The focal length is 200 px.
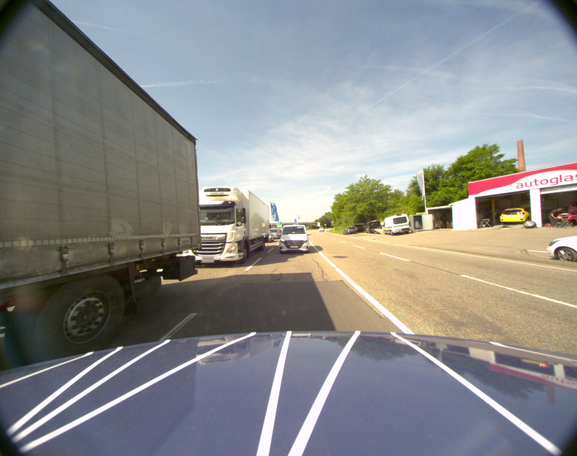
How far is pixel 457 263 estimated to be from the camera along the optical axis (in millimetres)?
9187

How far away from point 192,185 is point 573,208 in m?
34.4

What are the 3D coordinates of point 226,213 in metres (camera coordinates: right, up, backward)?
(-3.11, 0.81, -9.94)

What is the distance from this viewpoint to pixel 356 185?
4282 cm

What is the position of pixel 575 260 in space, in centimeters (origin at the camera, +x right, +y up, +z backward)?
(1003, -104, -710)

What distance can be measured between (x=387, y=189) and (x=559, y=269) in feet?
132

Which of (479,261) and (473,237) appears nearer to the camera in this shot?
(479,261)

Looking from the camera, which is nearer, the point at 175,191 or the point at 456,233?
the point at 175,191

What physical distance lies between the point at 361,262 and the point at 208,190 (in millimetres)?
8152

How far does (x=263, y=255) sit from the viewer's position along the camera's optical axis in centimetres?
1312

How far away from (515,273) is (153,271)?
36.8 feet

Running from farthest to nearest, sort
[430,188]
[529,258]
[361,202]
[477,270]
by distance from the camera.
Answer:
[361,202] > [430,188] > [529,258] > [477,270]

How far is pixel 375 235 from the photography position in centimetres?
3253

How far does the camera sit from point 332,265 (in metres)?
9.40

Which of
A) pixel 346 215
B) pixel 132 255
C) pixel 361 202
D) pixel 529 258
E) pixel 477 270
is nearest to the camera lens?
pixel 132 255

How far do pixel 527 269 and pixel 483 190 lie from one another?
54.5 ft

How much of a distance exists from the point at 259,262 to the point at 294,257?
2460 mm

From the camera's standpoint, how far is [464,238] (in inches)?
687

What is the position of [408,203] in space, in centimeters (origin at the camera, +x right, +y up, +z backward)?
(3469, 791, -5930)

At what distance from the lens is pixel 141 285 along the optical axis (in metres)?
4.01

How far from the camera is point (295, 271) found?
326 inches

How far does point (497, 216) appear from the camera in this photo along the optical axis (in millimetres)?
22299

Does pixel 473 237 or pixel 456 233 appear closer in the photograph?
pixel 473 237
